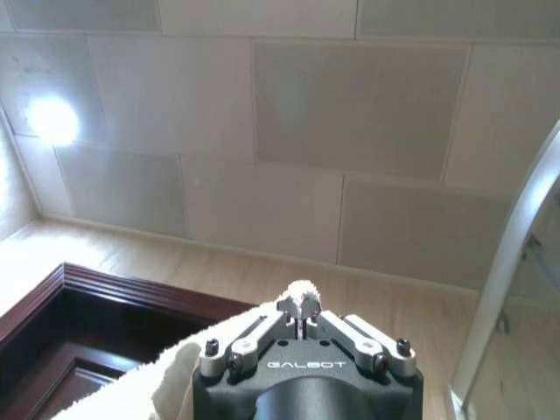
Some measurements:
Note to self: check how much farther point (254,228) is from the camera than point (400,321). Give it in millimetres. Just the number. 185
Note to self: check how much farther point (133,36) is from the camera than point (344,55). Give it in millimetres. Just the number. 124
Note to self: check how much farther point (30,329) is from the camera than point (488,69). Give it in millimetres. Just the number. 154
Report the depth value at point (269,88). Give it in millimetres. Just the number. 887
